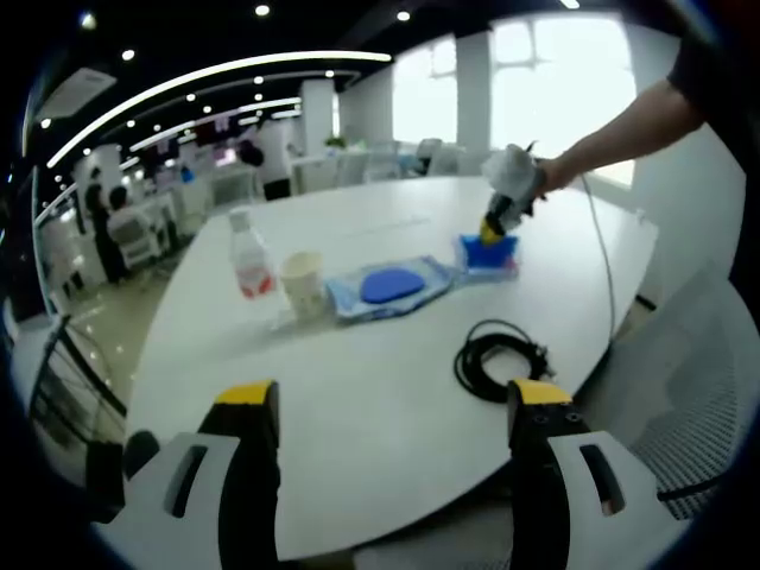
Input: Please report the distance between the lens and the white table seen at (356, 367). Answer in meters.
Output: I'd say 0.287 meters.
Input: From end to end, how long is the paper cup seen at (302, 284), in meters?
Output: I make the paper cup seen at (302, 284) about 0.100 meters.
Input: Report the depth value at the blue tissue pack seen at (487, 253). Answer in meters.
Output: The depth is 0.445 meters.
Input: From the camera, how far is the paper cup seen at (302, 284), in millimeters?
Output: It's about 320 millimeters away.
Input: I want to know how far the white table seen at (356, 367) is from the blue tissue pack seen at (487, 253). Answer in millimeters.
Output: My estimate is 312 millimeters.
